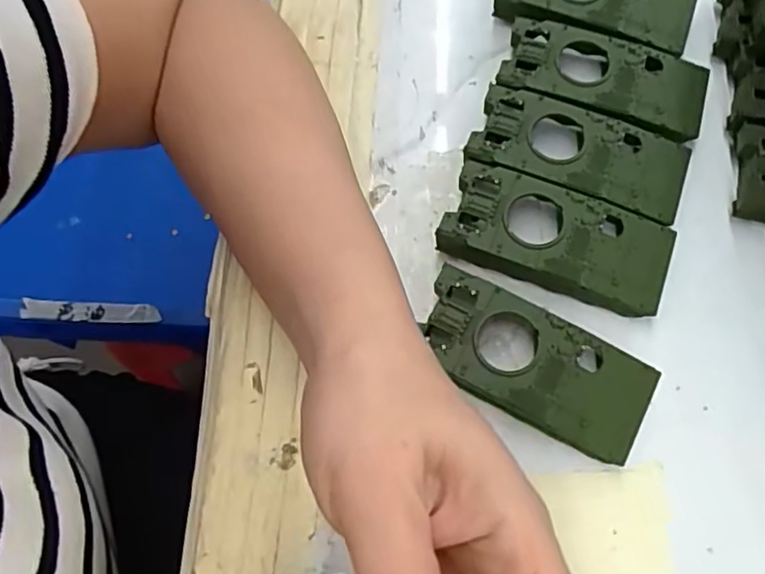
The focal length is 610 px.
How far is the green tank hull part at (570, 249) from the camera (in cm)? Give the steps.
Edge pixels: (442, 218), (661, 296)
Physical span ~ 11.0 cm
Apparent span = sqrt((661 - 442)**2 + (296 - 218)**2) = 232 px
Depth = focal length * physical span / apparent span = 610 * 11.0 / 232 = 28.9 cm
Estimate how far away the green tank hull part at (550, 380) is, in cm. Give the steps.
Edge pixels: (430, 312), (642, 422)
Physical span ~ 10.5 cm
Apparent span = sqrt((642 - 430)**2 + (422 - 312)**2) = 239 px
Depth = focal length * physical span / apparent span = 610 * 10.5 / 239 = 26.8 cm
